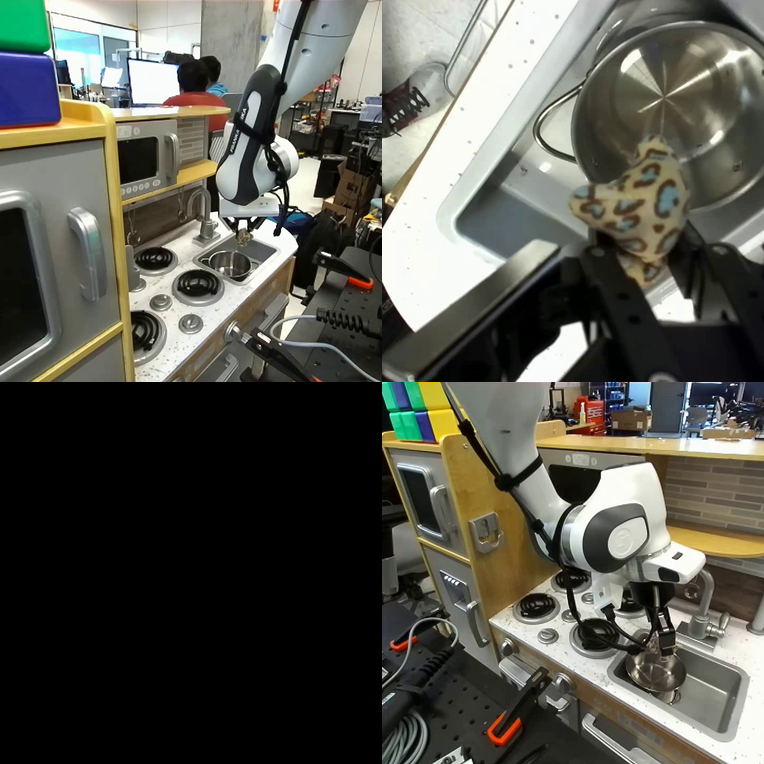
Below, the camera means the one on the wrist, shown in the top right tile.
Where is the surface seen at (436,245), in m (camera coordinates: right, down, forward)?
(-0.110, 0.044, 0.315)

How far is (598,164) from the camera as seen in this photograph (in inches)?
11.19

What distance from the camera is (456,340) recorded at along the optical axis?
8.6 cm

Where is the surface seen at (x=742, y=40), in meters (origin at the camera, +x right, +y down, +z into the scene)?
(0.088, -0.078, 0.202)

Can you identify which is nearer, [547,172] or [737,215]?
[737,215]

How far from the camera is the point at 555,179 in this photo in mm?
349

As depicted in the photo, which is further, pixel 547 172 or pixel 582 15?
pixel 547 172

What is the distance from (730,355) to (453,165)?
227 mm

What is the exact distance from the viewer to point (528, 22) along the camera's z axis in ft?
0.700

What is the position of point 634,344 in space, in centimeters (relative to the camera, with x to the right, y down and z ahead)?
(1.3, 3.2, 7.9)

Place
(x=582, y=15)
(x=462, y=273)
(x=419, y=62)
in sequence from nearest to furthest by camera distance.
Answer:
1. (x=582, y=15)
2. (x=462, y=273)
3. (x=419, y=62)

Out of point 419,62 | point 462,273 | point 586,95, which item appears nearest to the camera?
point 586,95

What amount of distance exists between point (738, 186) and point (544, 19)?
0.506ft

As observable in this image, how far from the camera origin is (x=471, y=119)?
24.9cm

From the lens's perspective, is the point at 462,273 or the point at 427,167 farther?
the point at 462,273

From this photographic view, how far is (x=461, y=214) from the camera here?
12.22 inches

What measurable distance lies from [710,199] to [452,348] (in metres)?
0.212

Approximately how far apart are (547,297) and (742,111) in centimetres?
18.9

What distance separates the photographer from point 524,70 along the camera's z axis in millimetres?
228

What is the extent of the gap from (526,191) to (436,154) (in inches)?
4.24

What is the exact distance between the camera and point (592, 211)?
0.138m

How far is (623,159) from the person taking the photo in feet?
0.966

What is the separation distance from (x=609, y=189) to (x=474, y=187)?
163 mm
